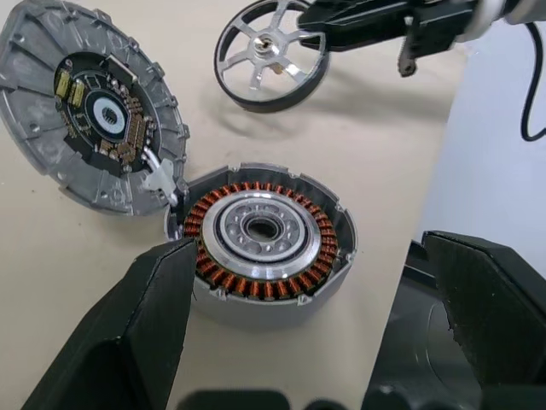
Is the silvery hub @ (x=271, y=236) more than 0.24 metres from where the picture was taken? Return JSON.
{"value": false}
Which is at less depth: the spot at pixel (x=489, y=341) or the spot at pixel (x=138, y=125)? Return JSON.
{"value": "spot at pixel (x=489, y=341)"}
What's the camera's distance to the spot at pixel (x=354, y=15) (metres)? Return JSON.
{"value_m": 0.198}
how far is the silvery hub @ (x=271, y=236) from the spot at pixel (x=14, y=325) in real life
(in metres) Return JSON.
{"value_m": 0.104}
Which is the closer of the two, the spot at pixel (x=14, y=325) or the spot at pixel (x=529, y=358)? Return JSON.
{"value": "spot at pixel (x=529, y=358)"}
camera to the spot at pixel (x=84, y=203) distance pls
(in metres) Return JSON.
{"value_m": 0.107}
